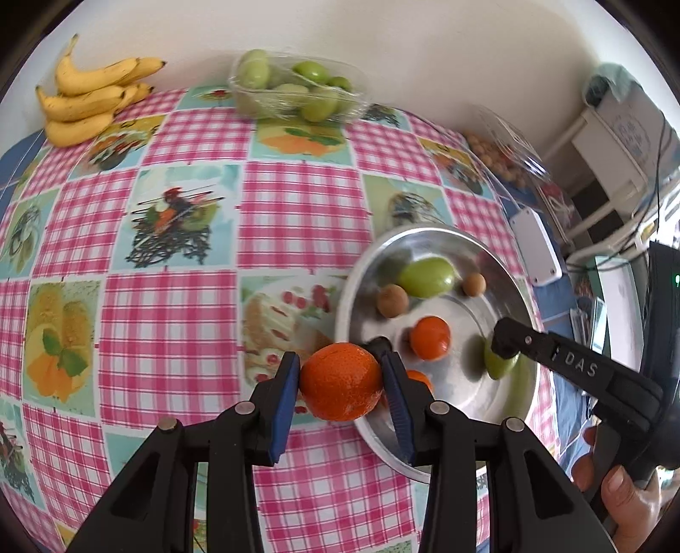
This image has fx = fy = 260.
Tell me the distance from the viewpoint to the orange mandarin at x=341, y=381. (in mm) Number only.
109
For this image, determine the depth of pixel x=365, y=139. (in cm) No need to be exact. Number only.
30
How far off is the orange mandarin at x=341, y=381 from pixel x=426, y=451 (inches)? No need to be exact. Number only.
2
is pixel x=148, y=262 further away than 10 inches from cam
no
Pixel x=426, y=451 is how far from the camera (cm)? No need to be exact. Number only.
6
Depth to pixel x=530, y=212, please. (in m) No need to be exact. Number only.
0.31
